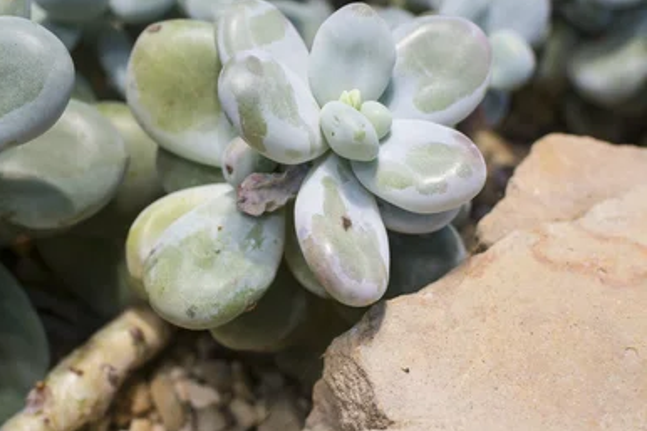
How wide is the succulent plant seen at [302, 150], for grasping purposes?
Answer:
9.4 centimeters
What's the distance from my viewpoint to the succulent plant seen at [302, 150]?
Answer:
35.1 centimeters
